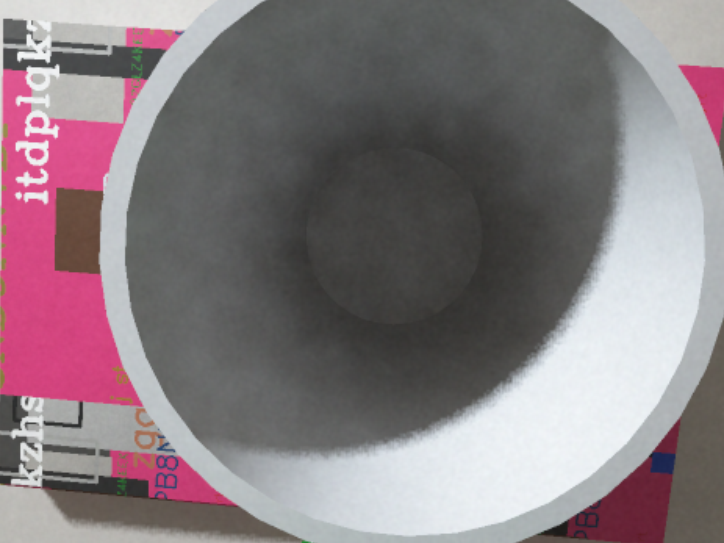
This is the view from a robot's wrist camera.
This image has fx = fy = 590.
The range from the camera to the cup at [416, 254] is 147 millimetres.
The spot at [219, 5] lies at roughly 65 millimetres from the camera.
Measured point to point, the cup at [416, 254] and the spot at [343, 523] are 86 millimetres apart.
Of the two, the spot at [163, 136] and the spot at [10, 221], the farther is the spot at [10, 221].
In this photo, of the spot at [343, 523] and the spot at [346, 381], the more distant one is the spot at [346, 381].
